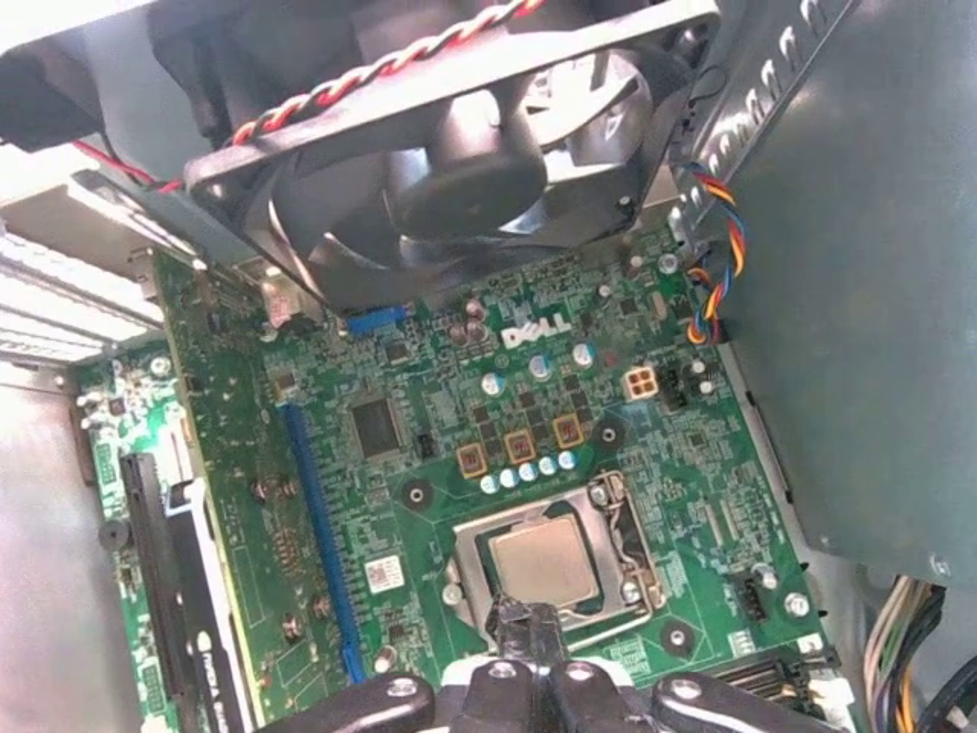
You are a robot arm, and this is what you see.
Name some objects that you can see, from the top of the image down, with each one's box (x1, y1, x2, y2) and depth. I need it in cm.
black cooling fan: [151, 0, 719, 313]; 12.9 cm
multicolored cable bundle: [229, 0, 545, 145]; 9.1 cm
multicolored cable bundle: [73, 137, 183, 194]; 11.9 cm
multicolored cable bundle: [687, 163, 746, 345]; 16.1 cm
green computer motherboard: [154, 229, 834, 722]; 22.3 cm
green computer motherboard: [78, 345, 191, 733]; 24.1 cm
multicolored cable bundle: [863, 576, 945, 733]; 19.7 cm

